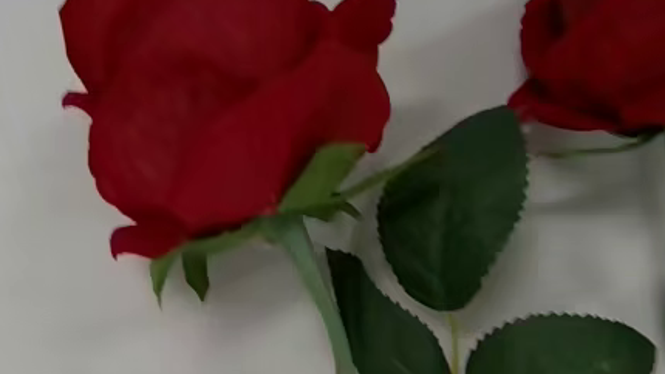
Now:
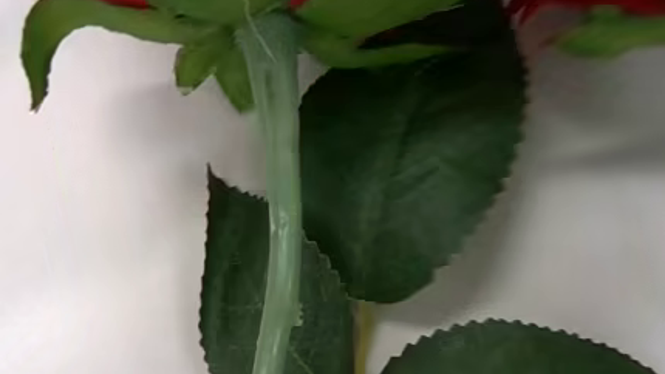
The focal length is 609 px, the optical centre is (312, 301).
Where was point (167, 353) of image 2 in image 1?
[300, 330]
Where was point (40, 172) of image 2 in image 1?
hidden
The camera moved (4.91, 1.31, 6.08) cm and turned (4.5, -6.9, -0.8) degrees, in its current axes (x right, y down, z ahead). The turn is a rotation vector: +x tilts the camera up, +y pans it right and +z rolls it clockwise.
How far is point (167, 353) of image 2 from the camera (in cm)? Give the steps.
Match in image 1: (300, 330)
Lens distortion: small
Corrected for the turn = (300, 330) rotated by (-4.5, 6.9, 0.8) degrees = (373, 379)
Shift in x = 373 - 167 = 206 px
Pixels from centre = 373 - 312 = 61 px
Depth = (focal length * move right - pixels from centre * move ahead) / shift = (609 * 4.91 - 61 * 6.08) / 206 = (2990.19 - 370.88) / 206 = 2619.31 / 206 = 12.7 cm
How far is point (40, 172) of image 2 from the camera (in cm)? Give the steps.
Match in image 1: hidden, so can't triangulate
Depth ≈ 13.3 cm
